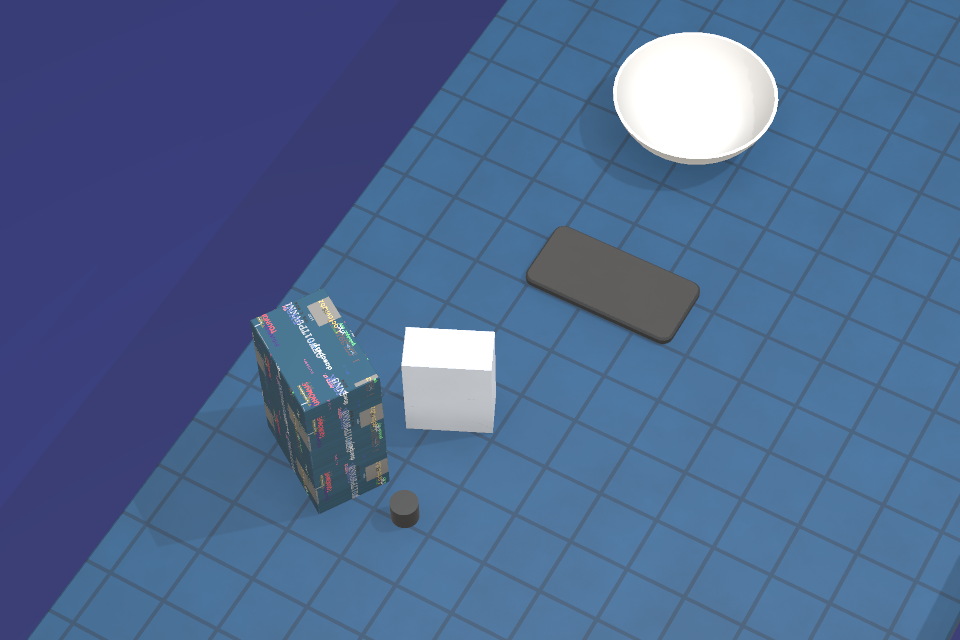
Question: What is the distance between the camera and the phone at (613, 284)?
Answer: The camera is 201 cm from the phone at (613, 284).

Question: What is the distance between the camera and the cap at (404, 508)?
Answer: The camera is 187 cm from the cap at (404, 508).

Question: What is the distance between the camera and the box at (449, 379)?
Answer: The camera is 187 cm from the box at (449, 379).

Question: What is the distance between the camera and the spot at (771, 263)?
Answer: The camera is 203 cm from the spot at (771, 263).

